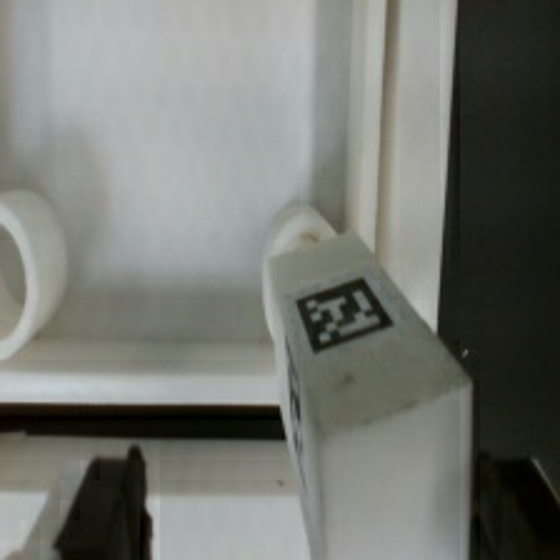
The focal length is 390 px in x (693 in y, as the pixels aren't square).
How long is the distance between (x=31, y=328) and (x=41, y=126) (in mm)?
52

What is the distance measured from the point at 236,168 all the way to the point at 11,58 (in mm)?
91

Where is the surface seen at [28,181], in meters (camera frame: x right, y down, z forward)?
(-0.105, -0.022, 0.164)

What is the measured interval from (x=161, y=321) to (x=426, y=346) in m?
0.120

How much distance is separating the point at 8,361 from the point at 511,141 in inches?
8.40

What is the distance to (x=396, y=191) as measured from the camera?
0.490 feet

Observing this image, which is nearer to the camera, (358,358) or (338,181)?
(358,358)

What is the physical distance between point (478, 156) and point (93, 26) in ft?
0.546

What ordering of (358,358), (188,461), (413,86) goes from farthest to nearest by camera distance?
(188,461) > (413,86) > (358,358)

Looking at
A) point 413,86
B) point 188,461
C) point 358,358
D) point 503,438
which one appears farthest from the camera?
point 503,438

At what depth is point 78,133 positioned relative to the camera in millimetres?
163

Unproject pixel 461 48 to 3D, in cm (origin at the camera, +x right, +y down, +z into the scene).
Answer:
(7.7, -5.5, 17.2)

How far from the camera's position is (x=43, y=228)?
0.151 meters

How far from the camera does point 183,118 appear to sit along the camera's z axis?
16.6 cm

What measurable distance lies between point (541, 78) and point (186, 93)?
0.156 metres

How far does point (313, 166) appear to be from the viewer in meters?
0.171

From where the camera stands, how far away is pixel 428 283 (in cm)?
15.3

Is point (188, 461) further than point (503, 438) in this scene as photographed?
No

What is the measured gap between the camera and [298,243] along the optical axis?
147 millimetres

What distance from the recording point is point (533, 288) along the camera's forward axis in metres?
0.185

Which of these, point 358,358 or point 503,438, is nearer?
point 358,358

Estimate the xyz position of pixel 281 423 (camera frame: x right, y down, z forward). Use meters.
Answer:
(-0.001, 0.039, 0.182)

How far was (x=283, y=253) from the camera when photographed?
0.133 metres
